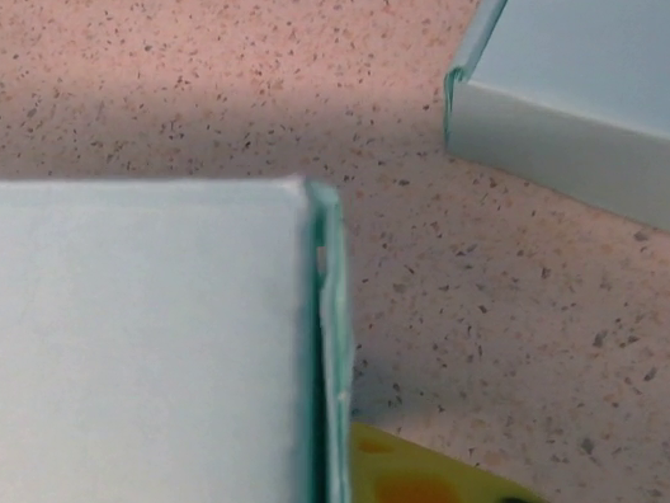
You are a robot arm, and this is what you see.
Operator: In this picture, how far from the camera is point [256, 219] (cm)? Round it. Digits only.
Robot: 7
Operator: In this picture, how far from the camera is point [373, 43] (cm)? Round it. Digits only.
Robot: 20
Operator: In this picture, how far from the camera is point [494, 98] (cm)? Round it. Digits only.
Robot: 14
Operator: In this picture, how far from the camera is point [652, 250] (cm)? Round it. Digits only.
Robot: 16
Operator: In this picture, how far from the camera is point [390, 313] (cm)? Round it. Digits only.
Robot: 17
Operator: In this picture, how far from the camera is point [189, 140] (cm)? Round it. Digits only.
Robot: 20
